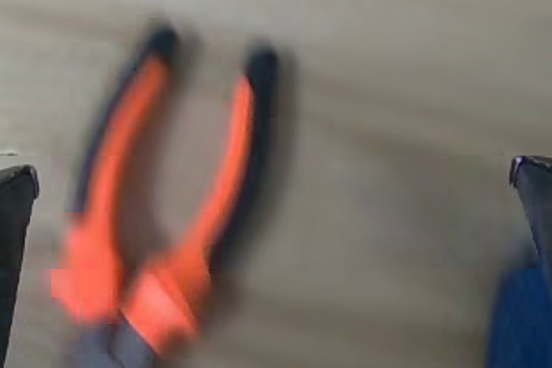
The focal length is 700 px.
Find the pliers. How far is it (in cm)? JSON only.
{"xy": [133, 326], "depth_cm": 18.7}
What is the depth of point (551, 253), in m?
0.10
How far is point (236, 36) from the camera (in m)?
0.24
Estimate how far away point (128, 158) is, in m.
0.22
